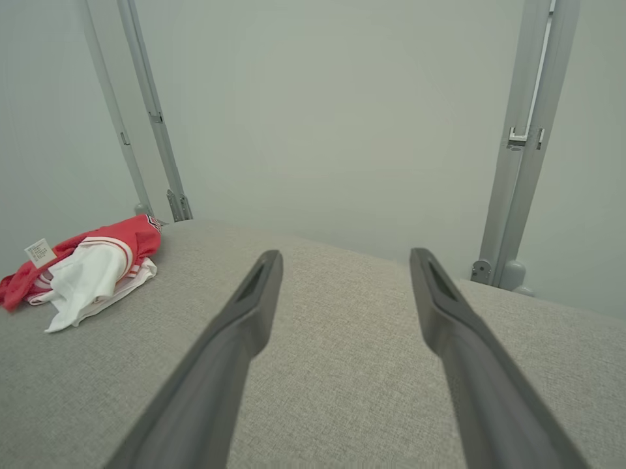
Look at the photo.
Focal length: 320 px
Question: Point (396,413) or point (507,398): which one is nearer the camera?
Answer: Point (507,398)

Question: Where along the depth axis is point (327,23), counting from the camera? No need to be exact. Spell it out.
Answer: Sixty-two centimetres

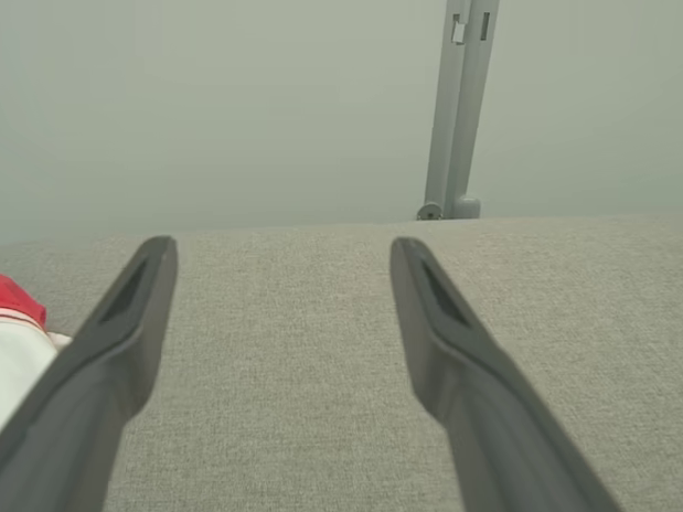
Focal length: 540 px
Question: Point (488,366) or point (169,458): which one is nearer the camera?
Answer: Point (488,366)

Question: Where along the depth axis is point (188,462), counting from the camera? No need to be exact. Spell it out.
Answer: Twenty-six centimetres

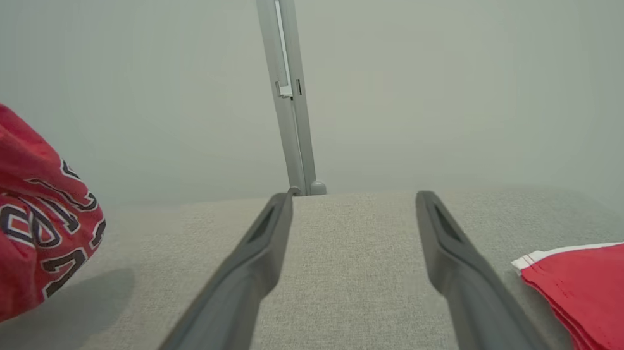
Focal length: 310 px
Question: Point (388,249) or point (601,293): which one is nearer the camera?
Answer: Point (601,293)

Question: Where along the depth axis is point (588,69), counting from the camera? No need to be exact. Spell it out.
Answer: Sixty-one centimetres

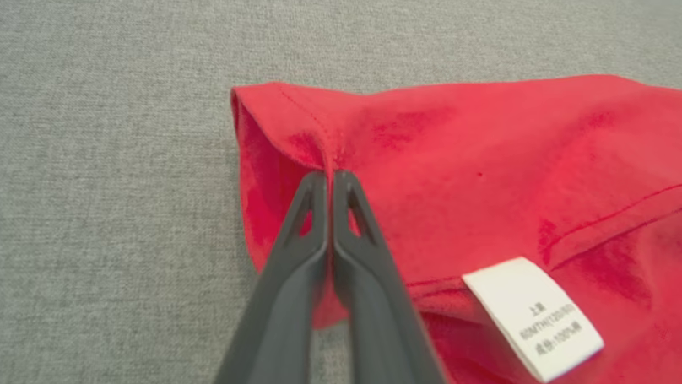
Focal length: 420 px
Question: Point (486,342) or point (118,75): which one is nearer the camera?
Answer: Point (486,342)

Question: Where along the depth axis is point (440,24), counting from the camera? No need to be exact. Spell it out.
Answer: Twenty-three centimetres

